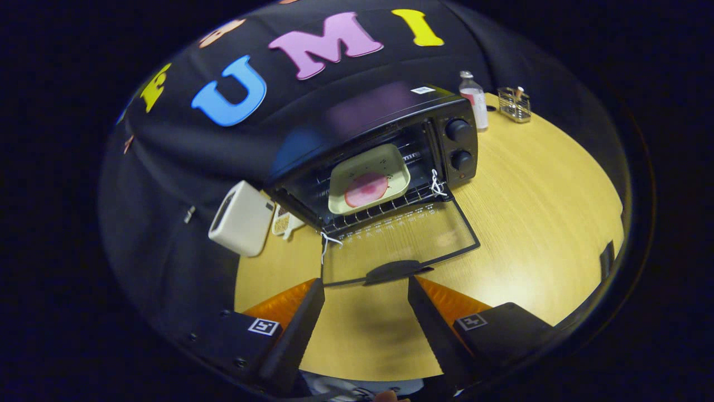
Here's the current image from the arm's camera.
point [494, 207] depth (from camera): 26.5 centimetres.
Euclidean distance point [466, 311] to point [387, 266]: 20.7 centimetres.
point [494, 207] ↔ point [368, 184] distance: 23.7 centimetres.
